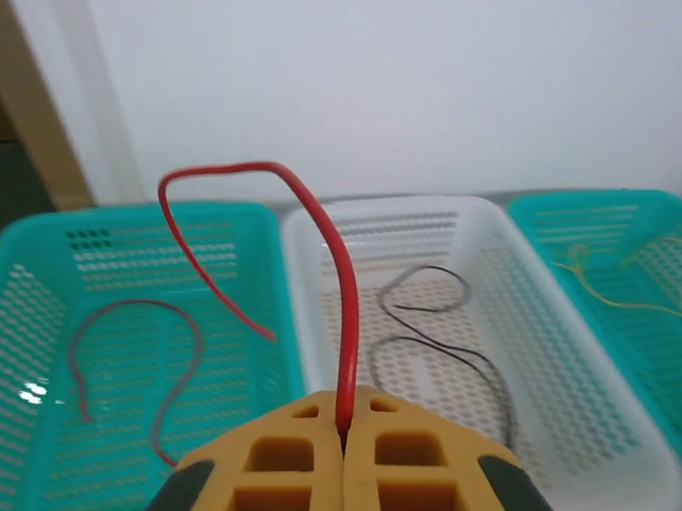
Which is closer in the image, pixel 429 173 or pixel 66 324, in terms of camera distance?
pixel 66 324

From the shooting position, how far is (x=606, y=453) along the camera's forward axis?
0.357m

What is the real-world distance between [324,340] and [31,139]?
403 millimetres

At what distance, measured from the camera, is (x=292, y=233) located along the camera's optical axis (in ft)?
1.454

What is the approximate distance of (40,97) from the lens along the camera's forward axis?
0.443 metres

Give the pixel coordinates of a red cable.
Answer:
[345, 310]

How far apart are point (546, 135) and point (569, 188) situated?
0.137m

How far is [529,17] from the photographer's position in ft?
1.526

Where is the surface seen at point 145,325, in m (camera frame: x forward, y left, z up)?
(0.459, 0.214, -0.077)

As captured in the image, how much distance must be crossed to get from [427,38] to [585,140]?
0.308 m

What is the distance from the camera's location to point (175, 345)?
1.467ft

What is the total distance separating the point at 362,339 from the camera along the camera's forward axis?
47.4cm

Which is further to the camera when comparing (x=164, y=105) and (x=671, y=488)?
(x=164, y=105)

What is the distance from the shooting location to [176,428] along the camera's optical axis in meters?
0.390

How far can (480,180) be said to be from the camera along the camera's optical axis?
639mm

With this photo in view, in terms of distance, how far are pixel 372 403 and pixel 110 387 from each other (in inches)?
16.21

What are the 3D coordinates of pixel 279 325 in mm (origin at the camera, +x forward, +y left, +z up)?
(368, 53, -61)
